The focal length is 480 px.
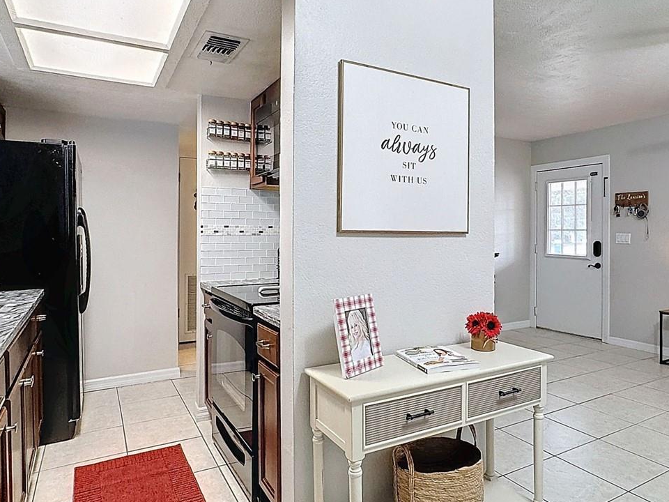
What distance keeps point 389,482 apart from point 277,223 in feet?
7.14

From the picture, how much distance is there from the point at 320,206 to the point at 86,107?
2767mm

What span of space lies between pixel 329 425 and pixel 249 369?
30.0 inches

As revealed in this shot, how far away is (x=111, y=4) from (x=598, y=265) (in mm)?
5378

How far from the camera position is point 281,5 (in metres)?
1.95

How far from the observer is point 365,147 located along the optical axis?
1.85 metres

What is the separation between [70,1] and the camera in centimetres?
219

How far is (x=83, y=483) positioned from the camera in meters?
2.56

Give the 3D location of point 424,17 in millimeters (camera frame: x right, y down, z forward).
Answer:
(384, -989, 1965)

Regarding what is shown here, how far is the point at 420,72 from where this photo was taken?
1.97 metres

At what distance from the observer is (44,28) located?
7.15ft

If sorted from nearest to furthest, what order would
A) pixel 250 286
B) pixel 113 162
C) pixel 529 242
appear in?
pixel 250 286
pixel 113 162
pixel 529 242

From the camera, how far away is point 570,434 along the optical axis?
117 inches

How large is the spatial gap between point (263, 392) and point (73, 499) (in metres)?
1.12

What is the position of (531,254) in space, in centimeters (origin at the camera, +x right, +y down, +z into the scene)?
(266, 3, 628)

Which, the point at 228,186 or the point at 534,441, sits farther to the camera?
the point at 228,186

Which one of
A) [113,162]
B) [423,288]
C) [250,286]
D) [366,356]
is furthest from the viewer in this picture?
[113,162]

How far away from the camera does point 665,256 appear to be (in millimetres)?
4754

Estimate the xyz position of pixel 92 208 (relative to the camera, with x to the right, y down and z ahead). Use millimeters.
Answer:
(-1973, -356, 4025)

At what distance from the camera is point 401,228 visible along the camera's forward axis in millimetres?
1944

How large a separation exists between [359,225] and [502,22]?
1698 mm

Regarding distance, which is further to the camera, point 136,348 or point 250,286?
point 136,348
